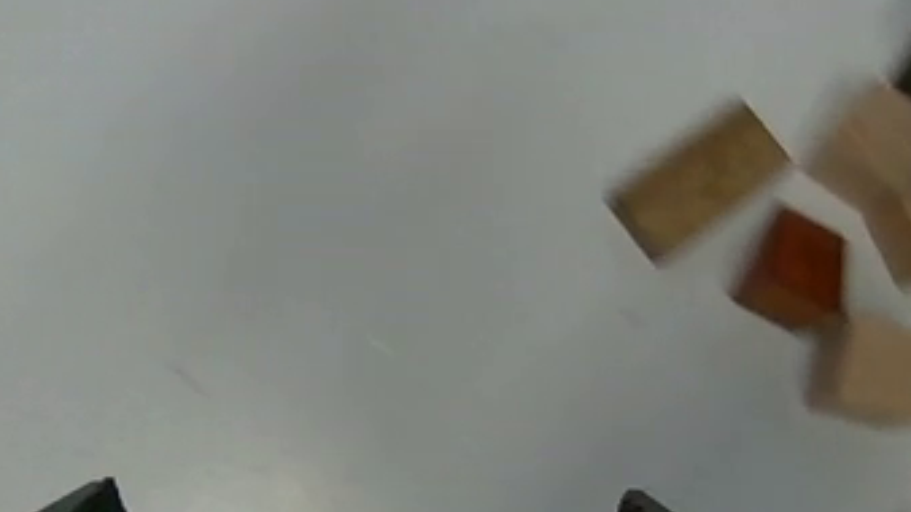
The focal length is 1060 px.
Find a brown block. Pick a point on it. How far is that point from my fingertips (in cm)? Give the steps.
Where the fingertips would meet: at (361, 509), depth: about 14.9 cm
Brown block: at (734, 154), depth: about 38.3 cm
Ahead = object depth - fingertip depth = 38.3 - 14.9 = 23.4 cm
Right of the fingertips: about 12.7 cm
Down from the fingertips: about -10.1 cm
Distance = sqrt(ahead^2 + right^2 + down^2) = sqrt(23.4^2 + 12.7^2 + (-10.1)^2) = 28.5 cm
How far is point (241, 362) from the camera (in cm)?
38.8
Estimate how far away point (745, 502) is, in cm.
37.8
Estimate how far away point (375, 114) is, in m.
0.40
